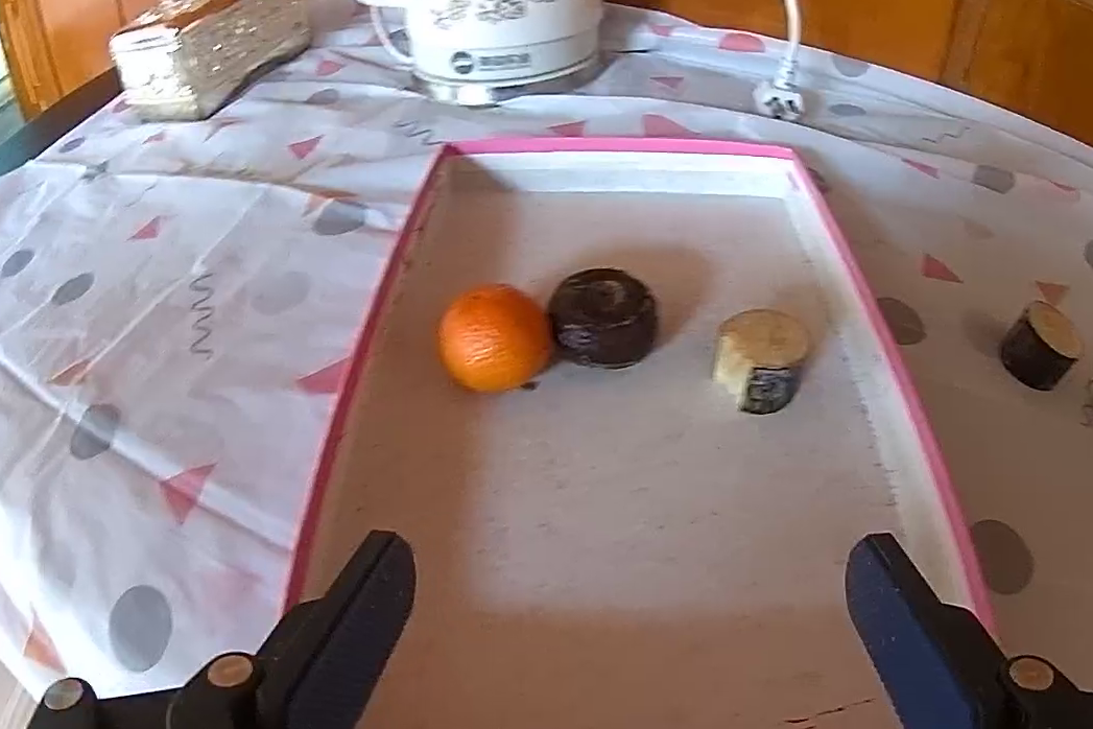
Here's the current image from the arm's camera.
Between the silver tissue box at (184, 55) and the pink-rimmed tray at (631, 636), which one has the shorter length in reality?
silver tissue box
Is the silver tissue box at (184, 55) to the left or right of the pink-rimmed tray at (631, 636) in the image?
left
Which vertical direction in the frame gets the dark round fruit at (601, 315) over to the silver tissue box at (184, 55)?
up
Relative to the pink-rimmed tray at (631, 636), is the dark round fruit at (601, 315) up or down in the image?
up
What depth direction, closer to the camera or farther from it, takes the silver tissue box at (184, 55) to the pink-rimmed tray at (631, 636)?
closer
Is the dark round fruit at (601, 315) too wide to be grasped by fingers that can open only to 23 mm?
Yes.
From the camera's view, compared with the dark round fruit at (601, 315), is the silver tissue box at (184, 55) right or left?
left
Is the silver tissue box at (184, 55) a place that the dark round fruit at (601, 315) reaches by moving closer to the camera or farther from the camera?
farther
